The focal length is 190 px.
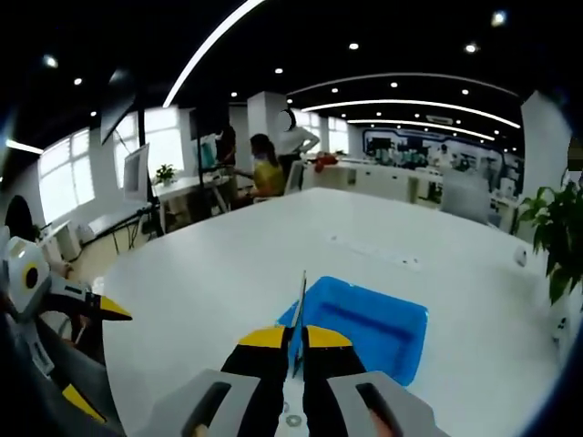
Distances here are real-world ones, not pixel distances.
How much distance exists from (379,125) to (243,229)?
611.4cm

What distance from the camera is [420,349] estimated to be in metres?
0.145

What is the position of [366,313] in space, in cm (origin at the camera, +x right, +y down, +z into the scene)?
(10.6, 11.8, 25.0)

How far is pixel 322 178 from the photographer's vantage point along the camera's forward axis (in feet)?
9.941

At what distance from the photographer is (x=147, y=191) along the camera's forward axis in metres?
0.545

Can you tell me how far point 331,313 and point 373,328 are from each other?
0.226ft

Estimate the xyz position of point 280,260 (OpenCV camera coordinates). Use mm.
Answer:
(-30, 62, 423)

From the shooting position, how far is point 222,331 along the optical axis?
0.244 meters

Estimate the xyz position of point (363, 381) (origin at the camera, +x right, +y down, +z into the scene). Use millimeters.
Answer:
(24, 51, 49)

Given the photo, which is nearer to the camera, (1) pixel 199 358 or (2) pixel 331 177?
(1) pixel 199 358

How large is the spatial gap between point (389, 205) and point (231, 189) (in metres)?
2.019

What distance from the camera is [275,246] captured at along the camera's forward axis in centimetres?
48.7

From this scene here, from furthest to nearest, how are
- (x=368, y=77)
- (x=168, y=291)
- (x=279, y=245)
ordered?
1. (x=368, y=77)
2. (x=279, y=245)
3. (x=168, y=291)

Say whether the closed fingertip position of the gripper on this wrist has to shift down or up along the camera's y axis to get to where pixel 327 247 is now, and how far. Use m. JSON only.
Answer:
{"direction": "up", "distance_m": 0.027}

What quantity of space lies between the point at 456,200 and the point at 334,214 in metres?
1.128

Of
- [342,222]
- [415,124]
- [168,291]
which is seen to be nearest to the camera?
[168,291]

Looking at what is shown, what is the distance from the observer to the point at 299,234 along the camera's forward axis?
54.9cm

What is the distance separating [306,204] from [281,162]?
149.2 centimetres

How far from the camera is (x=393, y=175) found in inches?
86.48

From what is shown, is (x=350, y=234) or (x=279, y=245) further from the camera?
(x=350, y=234)

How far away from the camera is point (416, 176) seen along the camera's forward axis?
2097mm

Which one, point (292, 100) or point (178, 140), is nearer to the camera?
point (178, 140)

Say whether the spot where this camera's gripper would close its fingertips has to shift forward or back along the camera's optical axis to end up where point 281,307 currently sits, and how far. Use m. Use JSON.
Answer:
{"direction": "forward", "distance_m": 0.169}

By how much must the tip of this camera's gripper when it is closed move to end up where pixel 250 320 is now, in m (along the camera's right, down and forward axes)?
(-0.069, 0.072, 0.142)

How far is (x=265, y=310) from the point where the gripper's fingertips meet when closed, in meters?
0.180

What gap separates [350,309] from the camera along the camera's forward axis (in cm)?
26.4

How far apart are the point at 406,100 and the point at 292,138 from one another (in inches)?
132.20
